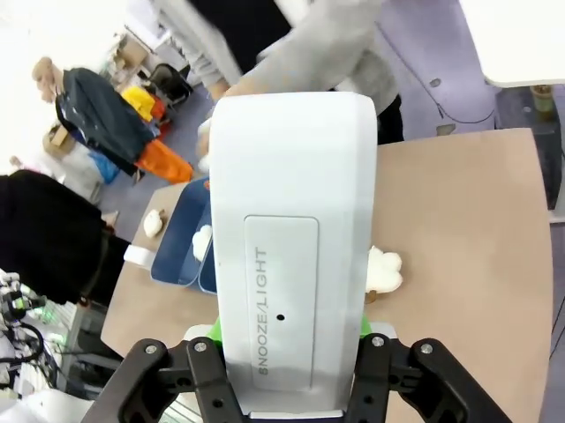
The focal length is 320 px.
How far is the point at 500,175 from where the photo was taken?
0.45m

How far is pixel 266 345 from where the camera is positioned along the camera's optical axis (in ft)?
0.31

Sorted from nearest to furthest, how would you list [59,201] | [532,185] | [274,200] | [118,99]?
[274,200] < [532,185] < [59,201] < [118,99]

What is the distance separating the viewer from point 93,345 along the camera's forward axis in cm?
168.3

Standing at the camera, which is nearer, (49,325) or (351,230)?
(351,230)

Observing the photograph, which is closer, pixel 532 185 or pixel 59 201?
pixel 532 185

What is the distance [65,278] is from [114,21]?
4421mm

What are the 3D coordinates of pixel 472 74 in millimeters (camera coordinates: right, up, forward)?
(1181, 899, 1601)

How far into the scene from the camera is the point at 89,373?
6.097ft

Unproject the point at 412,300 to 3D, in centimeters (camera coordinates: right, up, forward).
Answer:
(19.7, -12.6, 44.9)

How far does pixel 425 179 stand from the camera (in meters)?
0.53

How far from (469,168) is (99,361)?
2.11 m

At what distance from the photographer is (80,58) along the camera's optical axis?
382.6cm

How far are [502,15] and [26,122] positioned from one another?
18.837ft

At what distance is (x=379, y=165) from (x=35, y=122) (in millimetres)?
5499

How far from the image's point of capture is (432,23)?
2.03 meters

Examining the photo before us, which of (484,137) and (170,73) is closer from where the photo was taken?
(484,137)

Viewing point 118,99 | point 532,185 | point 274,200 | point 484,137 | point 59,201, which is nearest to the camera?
point 274,200

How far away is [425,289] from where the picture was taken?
44.6 centimetres

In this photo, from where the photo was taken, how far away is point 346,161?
0.08m

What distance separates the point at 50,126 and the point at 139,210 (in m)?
2.45

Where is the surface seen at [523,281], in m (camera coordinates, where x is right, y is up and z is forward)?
(0.341, -0.091, 0.357)

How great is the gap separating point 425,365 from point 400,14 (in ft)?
10.18
